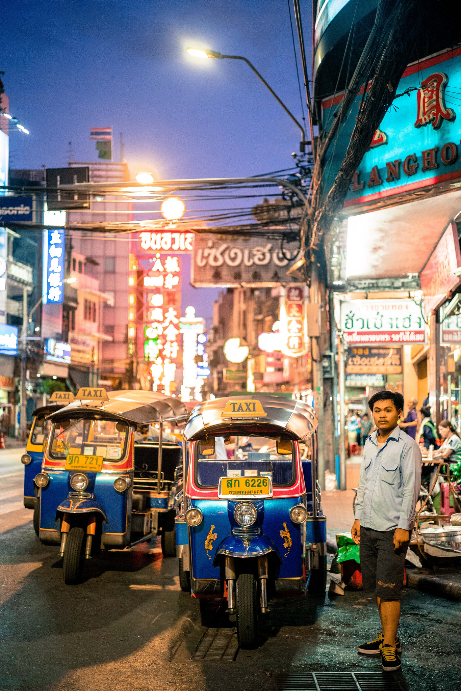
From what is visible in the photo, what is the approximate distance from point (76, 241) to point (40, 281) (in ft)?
82.8

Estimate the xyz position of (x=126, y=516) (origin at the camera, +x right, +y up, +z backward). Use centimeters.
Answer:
(-129, -212, -802)

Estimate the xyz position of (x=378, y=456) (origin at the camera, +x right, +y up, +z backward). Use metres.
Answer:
(1.18, -0.89, -5.17)

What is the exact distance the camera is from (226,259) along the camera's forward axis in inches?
926

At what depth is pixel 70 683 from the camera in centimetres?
466

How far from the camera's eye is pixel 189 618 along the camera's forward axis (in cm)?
634

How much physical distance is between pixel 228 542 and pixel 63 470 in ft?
10.6

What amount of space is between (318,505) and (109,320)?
229 ft

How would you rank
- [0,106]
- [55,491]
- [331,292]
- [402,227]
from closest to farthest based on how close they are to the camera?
[55,491] → [402,227] → [331,292] → [0,106]

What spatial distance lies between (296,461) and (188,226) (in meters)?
18.5

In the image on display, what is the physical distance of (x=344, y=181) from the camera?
10.0m

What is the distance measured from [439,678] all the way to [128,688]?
7.39ft

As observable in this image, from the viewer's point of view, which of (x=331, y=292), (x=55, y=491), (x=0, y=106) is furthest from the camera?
(x=0, y=106)

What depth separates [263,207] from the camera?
659 inches

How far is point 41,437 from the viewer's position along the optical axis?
1175 centimetres

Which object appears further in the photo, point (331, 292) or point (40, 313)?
point (40, 313)

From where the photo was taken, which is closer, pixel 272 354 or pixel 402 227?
pixel 402 227

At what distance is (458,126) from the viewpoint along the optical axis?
9836 mm

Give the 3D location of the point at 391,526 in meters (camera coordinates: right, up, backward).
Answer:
(1.22, -1.37, -4.92)

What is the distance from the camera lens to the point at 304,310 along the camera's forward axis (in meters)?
30.3

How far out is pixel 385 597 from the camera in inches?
193

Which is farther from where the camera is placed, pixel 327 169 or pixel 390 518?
pixel 327 169

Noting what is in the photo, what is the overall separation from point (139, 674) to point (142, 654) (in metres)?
0.43
